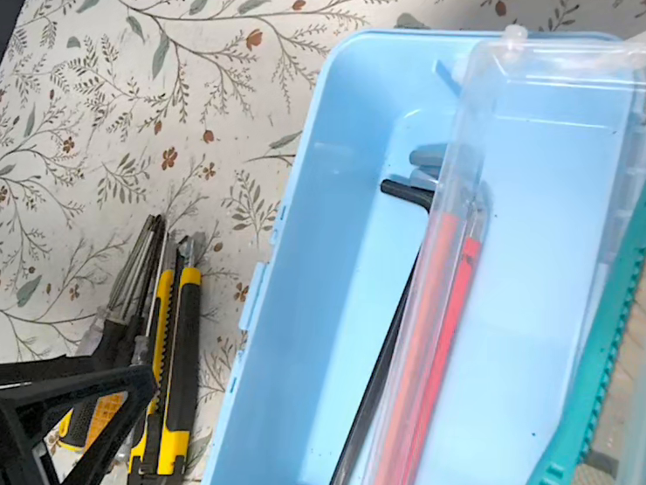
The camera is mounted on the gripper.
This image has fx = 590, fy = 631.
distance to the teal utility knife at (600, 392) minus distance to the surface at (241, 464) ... -0.12m.
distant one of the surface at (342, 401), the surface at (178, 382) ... The surface at (178, 382).
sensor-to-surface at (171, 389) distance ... 0.39m.
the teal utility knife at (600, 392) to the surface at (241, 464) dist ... 0.18m.
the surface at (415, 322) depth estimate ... 0.30m.
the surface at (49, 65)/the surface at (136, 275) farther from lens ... The surface at (49, 65).
